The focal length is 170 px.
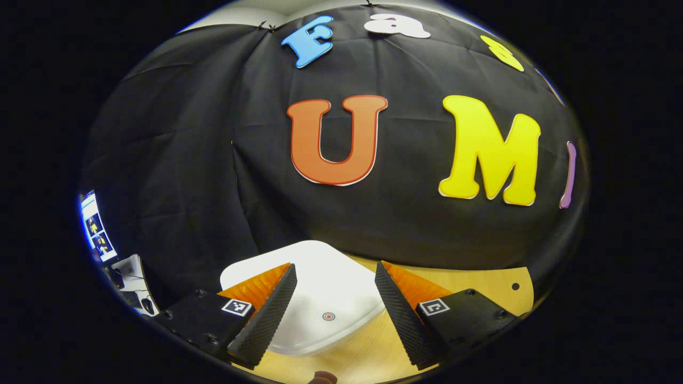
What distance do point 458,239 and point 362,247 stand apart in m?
0.229

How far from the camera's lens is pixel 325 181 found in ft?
1.245

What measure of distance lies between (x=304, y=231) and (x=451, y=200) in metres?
0.363

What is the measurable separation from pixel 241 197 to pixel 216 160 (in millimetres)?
172

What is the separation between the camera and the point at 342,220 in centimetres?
38.8

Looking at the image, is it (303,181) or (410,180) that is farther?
(303,181)

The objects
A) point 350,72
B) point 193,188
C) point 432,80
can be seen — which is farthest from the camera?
point 193,188

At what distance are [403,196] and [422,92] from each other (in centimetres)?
25.6

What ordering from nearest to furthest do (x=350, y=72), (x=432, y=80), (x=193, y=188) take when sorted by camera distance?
1. (x=432, y=80)
2. (x=350, y=72)
3. (x=193, y=188)

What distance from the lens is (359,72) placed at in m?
0.297

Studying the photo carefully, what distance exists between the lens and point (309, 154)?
0.380 m

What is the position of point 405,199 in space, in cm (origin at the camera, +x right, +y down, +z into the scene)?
(13.1, 1.0, 32.5)

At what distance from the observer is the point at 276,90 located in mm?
380

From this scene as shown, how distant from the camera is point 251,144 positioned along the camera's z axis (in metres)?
0.439

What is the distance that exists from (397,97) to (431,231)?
0.327 meters

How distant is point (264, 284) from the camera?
0.319ft

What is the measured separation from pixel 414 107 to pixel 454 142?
113 mm

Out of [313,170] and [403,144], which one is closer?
[403,144]

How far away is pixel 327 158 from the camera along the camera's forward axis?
36.8 cm

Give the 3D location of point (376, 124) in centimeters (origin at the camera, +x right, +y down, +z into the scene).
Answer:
(7.5, -16.3, 31.4)

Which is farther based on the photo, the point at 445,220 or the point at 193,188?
the point at 193,188

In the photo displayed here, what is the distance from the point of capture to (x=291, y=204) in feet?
1.411

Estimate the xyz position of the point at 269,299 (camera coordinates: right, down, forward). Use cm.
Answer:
(-4.3, 7.2, 7.9)
